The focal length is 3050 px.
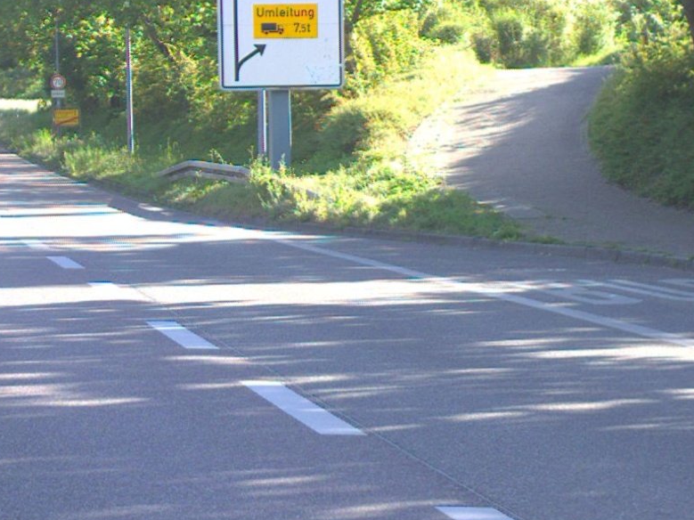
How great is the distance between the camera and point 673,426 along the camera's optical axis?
15.7 m

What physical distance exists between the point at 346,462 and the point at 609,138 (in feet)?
122

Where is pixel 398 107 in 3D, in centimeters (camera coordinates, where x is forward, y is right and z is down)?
(5332, 90, -264)

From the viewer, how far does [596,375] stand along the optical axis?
1882 cm

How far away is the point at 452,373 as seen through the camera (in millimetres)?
18931

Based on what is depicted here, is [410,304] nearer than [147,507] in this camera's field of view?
No

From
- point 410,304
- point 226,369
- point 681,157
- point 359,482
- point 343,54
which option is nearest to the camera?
point 359,482

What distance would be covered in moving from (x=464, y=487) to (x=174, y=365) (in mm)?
6377

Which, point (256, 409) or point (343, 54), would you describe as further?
point (343, 54)

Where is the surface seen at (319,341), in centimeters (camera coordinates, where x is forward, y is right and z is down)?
(2144, -19, 57)

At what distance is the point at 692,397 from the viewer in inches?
682

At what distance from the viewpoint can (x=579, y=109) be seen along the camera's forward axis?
54.1 metres

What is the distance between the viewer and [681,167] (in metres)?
45.2

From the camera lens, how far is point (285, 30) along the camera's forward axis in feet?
191

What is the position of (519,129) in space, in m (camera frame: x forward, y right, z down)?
(52.58, 2.97, -2.22)

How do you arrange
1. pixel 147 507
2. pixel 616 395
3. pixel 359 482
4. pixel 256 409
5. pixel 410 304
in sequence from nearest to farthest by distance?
1. pixel 147 507
2. pixel 359 482
3. pixel 256 409
4. pixel 616 395
5. pixel 410 304

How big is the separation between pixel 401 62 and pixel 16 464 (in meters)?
51.8

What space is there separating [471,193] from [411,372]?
83.2ft

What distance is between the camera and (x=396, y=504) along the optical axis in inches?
481

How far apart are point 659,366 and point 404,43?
47.7 metres

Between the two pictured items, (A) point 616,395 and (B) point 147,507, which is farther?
(A) point 616,395

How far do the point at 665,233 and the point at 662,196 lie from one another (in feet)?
19.0

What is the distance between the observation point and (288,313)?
2450cm
